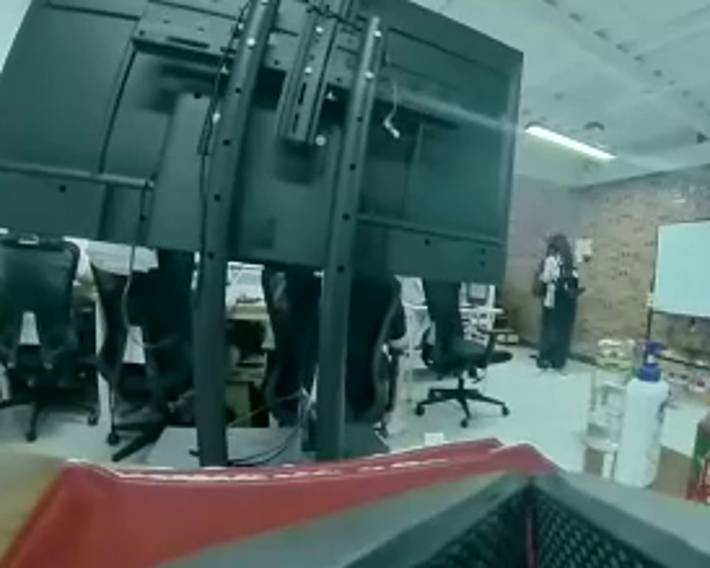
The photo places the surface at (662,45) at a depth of 2.13 metres.
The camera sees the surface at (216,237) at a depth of 0.70 metres.
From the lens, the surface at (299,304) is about 1.67 metres away.
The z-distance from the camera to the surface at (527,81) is 3.43 metres.
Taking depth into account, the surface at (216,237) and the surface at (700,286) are 3.76 metres apart.
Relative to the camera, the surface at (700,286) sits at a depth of 2.57 metres.
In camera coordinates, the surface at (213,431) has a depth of 0.72 metres.
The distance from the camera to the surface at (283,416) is 1.70 metres.
